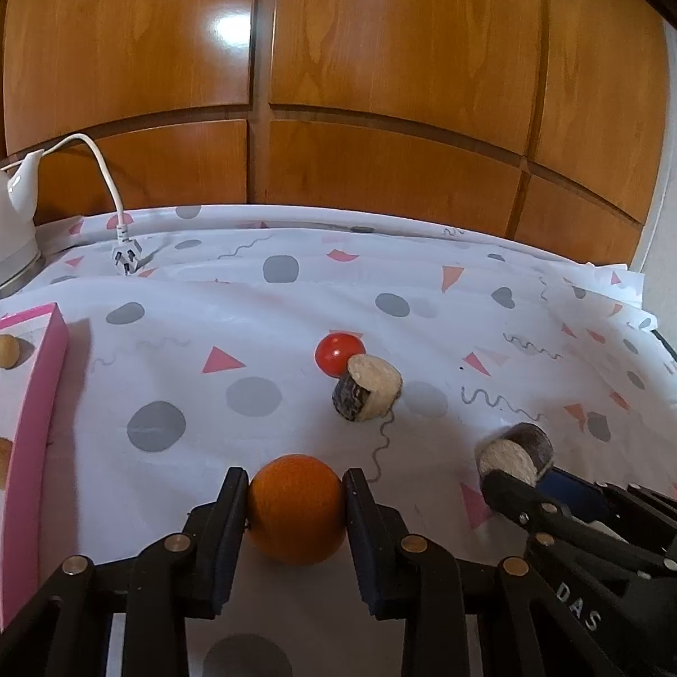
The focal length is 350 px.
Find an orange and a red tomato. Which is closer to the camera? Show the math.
Orange: at (294, 500), depth ≈ 10.4 cm
Red tomato: at (332, 352), depth ≈ 19.9 cm
Depths: 10.4 < 19.9
Answer: orange
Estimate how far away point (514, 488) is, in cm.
12.7
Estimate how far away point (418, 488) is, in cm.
15.3
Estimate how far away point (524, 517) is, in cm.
11.3
